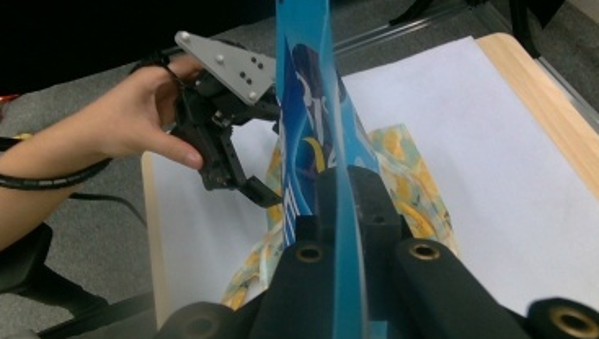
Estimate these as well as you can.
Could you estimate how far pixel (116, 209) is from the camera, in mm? 1264 millimeters
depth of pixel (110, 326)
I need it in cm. 54.0 centimeters
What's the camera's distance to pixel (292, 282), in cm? 6.3 centimeters
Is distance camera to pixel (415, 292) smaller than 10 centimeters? yep
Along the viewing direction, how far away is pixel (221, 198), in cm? 45.8 centimeters
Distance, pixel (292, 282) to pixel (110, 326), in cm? 59.6 centimeters
